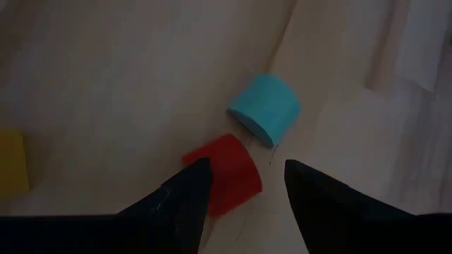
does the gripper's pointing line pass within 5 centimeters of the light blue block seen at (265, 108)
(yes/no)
yes
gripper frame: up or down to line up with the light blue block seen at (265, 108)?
Move up.
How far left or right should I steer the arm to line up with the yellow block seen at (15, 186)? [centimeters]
10.7 centimeters left, roughly.
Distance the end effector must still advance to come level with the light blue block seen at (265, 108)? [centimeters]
About 2.3 centimeters.
